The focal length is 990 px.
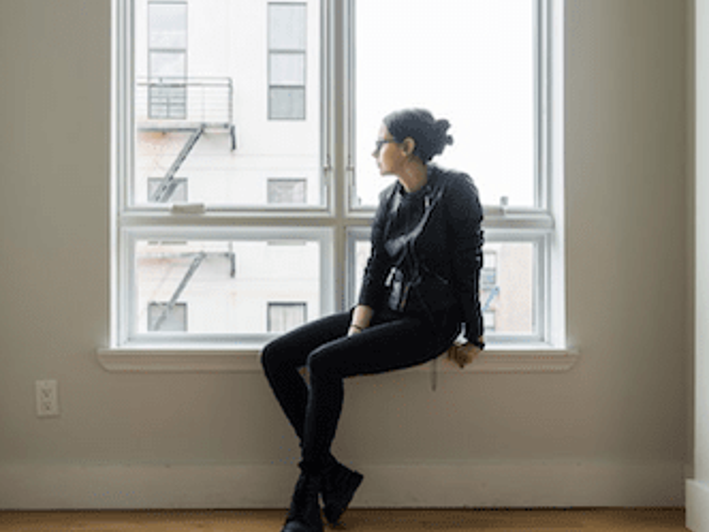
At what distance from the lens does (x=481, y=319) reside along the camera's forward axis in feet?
10.5

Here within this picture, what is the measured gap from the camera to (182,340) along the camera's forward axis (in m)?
3.54

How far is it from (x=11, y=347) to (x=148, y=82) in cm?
106

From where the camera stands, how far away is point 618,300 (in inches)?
137

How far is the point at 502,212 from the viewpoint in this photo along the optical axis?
11.8 feet

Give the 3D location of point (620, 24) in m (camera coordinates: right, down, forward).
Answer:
(0.93, -0.84, 3.52)

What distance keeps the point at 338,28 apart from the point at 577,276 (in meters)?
1.23

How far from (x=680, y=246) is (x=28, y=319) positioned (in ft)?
7.48

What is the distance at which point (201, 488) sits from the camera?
3.37 metres

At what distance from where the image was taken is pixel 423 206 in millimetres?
3231

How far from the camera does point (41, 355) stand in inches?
133

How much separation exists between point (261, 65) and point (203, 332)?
0.99 metres

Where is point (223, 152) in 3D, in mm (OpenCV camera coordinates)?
(-477, -408, 3597)

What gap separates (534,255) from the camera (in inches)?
144

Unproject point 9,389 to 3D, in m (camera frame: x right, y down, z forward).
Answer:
(-1.19, 0.43, 3.36)

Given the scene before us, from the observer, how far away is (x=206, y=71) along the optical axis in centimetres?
360

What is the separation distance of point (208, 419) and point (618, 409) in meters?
1.44

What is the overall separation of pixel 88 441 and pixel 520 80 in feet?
6.62
